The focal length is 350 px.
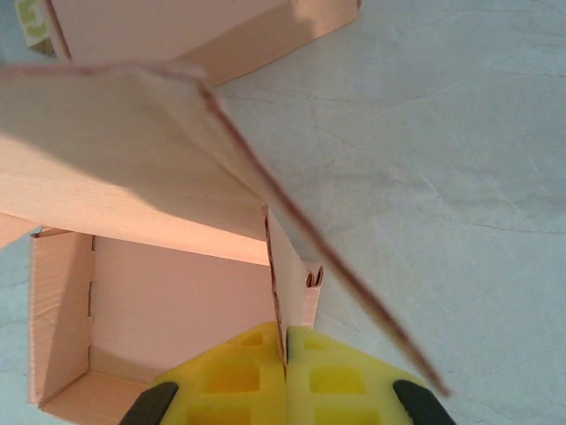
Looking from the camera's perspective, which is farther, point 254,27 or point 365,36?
point 365,36

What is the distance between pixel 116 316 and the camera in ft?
0.74

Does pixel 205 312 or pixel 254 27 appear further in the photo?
pixel 205 312

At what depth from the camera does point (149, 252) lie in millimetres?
217

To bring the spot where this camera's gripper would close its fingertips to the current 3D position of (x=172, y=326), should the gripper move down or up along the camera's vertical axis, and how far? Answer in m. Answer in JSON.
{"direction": "down", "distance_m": 0.035}

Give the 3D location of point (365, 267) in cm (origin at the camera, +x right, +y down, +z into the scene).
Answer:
(4.8, 3.0, 19.1)

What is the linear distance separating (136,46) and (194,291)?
137 mm

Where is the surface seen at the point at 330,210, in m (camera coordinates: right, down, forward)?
(0.029, -0.002, 0.193)

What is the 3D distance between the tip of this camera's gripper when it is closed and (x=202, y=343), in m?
0.14

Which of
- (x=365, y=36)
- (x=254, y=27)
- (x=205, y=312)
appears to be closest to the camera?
(x=254, y=27)

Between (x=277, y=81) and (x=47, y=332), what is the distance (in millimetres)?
195

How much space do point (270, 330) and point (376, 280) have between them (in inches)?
4.68

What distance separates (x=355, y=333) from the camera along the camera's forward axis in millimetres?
195

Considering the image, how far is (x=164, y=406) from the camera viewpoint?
57mm

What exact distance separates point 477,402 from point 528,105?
0.15 m

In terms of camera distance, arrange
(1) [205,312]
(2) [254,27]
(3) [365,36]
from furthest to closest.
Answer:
(1) [205,312] > (3) [365,36] > (2) [254,27]

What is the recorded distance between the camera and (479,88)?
0.563 feet

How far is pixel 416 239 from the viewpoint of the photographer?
184mm

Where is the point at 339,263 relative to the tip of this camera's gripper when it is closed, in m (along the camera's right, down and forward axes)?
(0.032, -0.007, 0.102)

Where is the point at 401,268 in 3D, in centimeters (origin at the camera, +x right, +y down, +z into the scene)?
(6.6, 3.0, 18.7)

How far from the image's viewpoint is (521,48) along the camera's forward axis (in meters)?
0.17

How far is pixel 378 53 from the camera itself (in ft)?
0.59

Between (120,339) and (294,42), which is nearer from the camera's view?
(294,42)

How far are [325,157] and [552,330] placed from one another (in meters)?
0.14

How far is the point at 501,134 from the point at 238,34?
13.8 cm

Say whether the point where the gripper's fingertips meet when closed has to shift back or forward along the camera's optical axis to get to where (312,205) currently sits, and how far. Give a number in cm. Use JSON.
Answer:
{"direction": "forward", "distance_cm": 10.3}

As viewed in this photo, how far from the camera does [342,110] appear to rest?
0.19m
